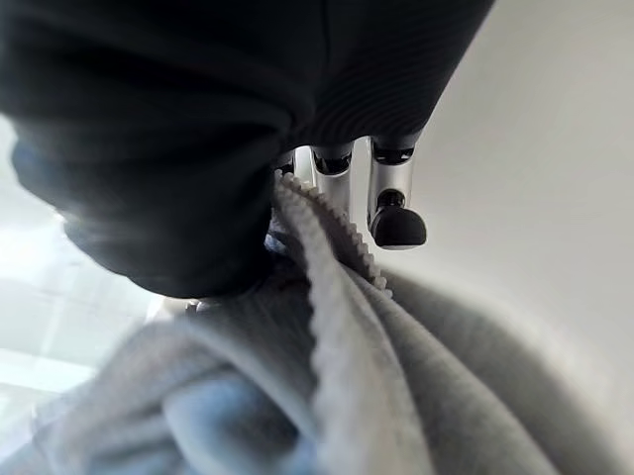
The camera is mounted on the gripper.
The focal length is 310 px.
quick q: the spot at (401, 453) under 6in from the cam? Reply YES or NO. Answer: YES
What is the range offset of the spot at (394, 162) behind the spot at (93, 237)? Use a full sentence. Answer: Relative to the camera, the spot at (394, 162) is deeper than the spot at (93, 237) by 1.7in.
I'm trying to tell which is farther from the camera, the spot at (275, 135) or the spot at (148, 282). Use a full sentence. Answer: Between the spot at (148, 282) and the spot at (275, 135), the one that lies farther from the camera is the spot at (148, 282).
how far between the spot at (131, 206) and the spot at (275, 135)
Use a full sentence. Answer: Measured point to point, the spot at (131, 206) and the spot at (275, 135) are 1.3in apart.
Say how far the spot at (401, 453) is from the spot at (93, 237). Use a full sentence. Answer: The 3D distance between the spot at (401, 453) and the spot at (93, 237) comes to 3.3in.
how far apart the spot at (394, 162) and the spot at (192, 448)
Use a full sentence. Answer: Measured in 3D, the distance from the spot at (394, 162) to the spot at (192, 448) is 4.3in.
